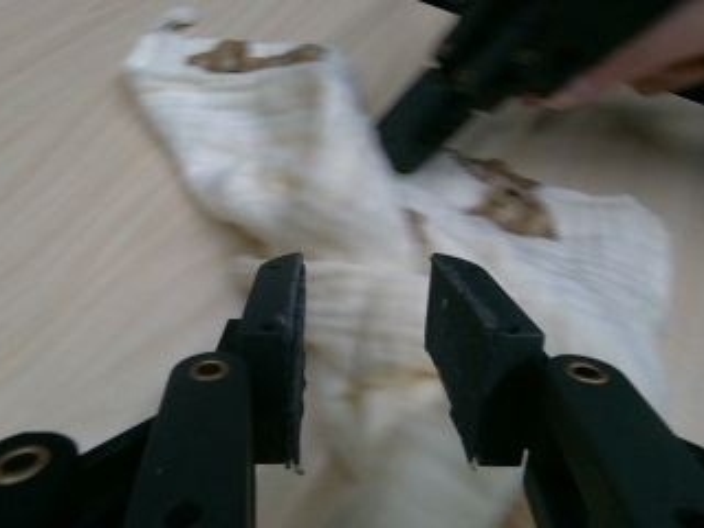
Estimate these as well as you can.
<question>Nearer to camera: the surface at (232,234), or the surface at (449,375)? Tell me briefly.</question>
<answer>Should be the surface at (449,375).</answer>
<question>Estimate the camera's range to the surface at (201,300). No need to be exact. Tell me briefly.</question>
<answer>I'd say 7 inches.</answer>
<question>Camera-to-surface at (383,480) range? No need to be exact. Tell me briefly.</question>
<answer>Somewhere near 5 inches.</answer>
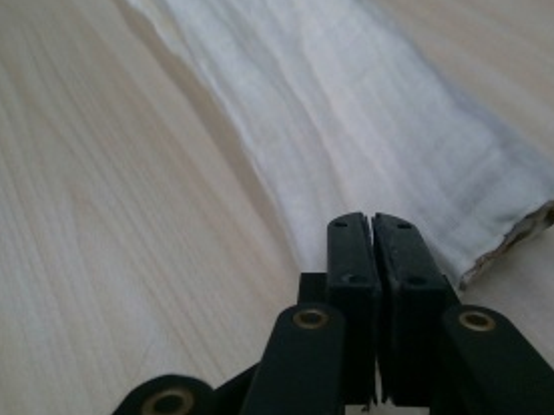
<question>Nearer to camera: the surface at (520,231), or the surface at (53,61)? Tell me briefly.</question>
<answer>Should be the surface at (520,231).</answer>
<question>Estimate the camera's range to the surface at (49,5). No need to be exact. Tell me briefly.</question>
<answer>I'd say 8 inches.</answer>
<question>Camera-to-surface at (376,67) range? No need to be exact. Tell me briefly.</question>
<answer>Somewhere near 6 inches.</answer>
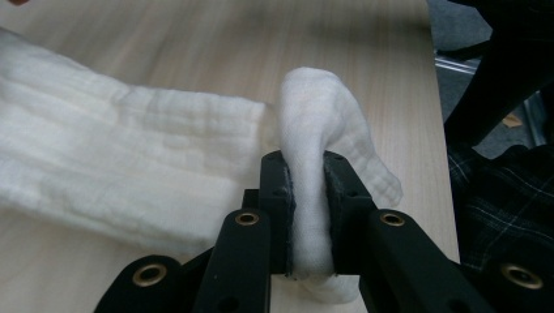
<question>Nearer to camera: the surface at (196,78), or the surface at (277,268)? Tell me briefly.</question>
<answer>Should be the surface at (277,268).</answer>
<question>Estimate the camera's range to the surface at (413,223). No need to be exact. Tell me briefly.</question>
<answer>I'd say 3 inches.</answer>
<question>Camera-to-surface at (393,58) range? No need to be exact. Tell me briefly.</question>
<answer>Somewhere near 10 inches.</answer>
